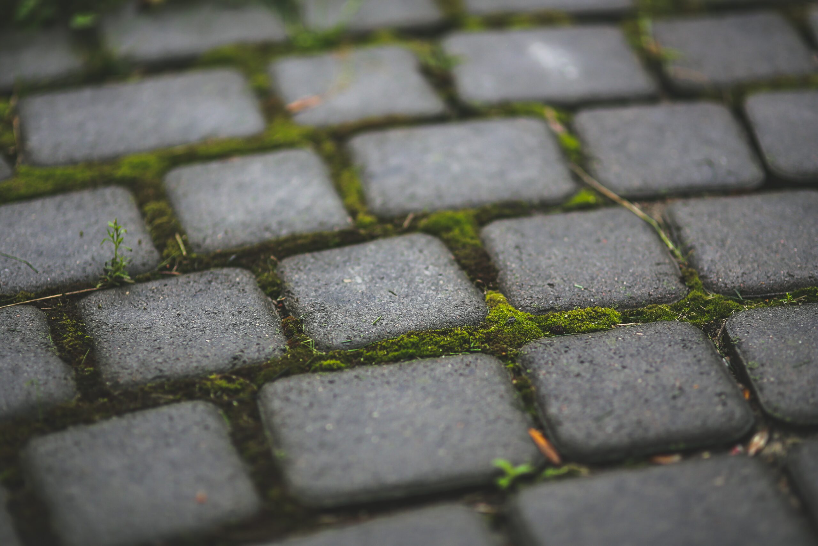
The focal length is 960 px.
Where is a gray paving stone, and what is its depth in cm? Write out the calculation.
Position in the image: (394, 428)
Endpoints: (272, 440), (524, 416)
Span in the image = sqrt((524 - 272)^2 + (440 - 416)^2) = 253 px
Real span: about 13.5 cm
Distance from the camera = focal length * real span / span in the image = 960 * 13.5 / 253 = 51.2 cm
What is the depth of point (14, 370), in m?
0.533
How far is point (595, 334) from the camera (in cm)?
55.9
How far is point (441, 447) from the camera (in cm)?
50.0
